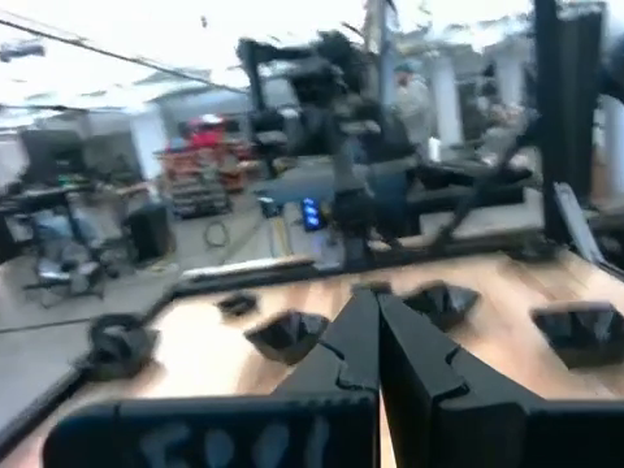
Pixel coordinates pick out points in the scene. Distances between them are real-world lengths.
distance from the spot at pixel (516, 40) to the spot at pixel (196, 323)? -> 4.22 m
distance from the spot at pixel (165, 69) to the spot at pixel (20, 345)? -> 2.87 m
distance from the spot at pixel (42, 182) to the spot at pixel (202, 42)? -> 2.03 m
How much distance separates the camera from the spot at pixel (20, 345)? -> 2.87 m
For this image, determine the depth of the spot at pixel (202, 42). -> 4.36 m
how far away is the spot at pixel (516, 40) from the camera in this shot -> 3.79 m
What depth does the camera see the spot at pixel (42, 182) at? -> 4.00 m
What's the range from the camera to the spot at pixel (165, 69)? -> 4.39 m
